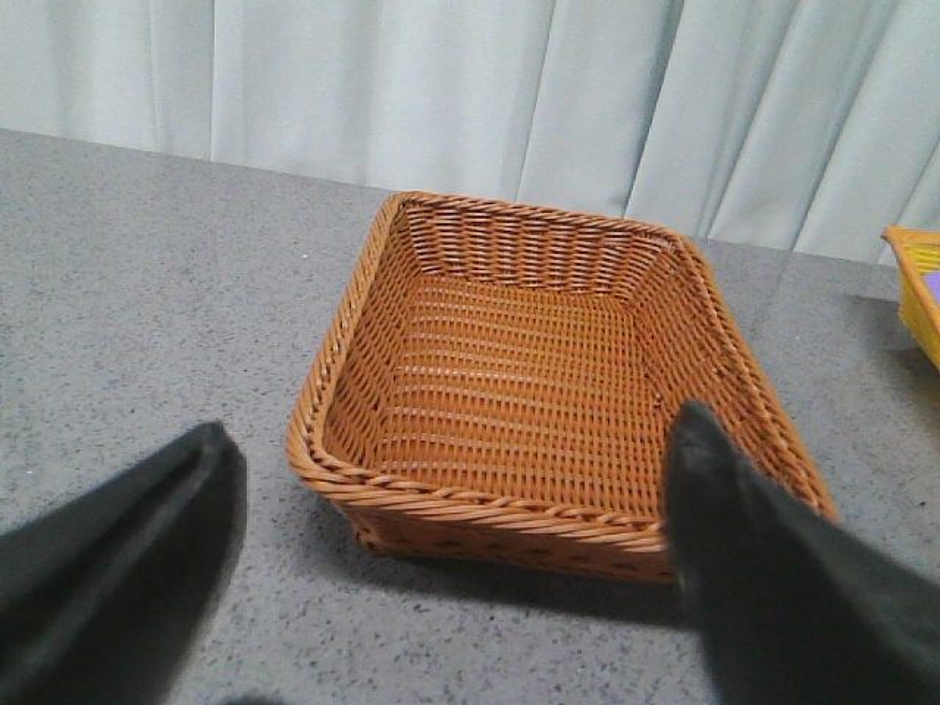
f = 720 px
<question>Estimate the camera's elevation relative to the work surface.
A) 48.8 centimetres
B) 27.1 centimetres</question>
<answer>B)</answer>
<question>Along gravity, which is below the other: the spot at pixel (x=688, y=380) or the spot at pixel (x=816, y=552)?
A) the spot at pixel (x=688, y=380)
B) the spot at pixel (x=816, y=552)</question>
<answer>A)</answer>
